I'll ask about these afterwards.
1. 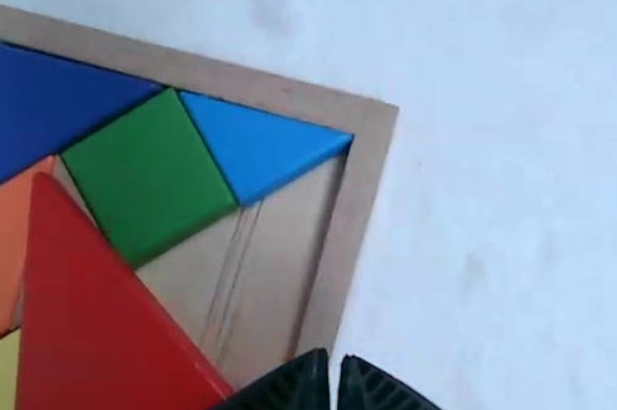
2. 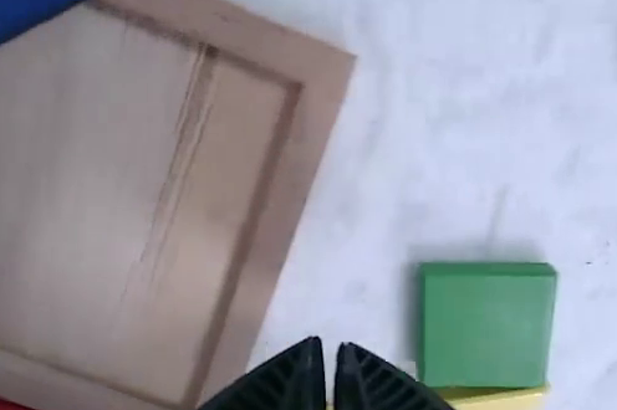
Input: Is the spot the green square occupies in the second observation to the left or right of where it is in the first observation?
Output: right
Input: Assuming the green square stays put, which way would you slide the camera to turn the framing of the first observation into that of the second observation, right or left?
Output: left
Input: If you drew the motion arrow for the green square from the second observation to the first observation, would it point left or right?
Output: left
